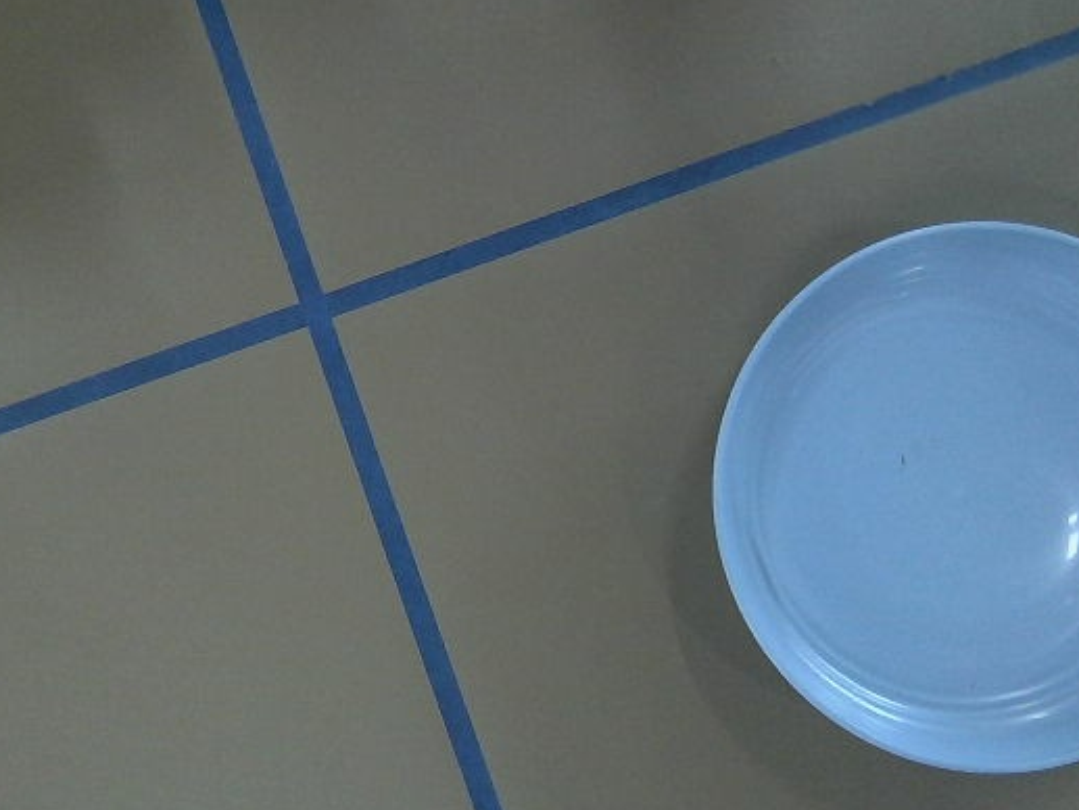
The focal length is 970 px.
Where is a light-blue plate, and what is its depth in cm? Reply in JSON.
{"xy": [927, 481], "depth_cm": 37.7}
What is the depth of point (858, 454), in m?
0.38
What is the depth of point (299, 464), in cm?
38.2
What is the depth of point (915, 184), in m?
0.39
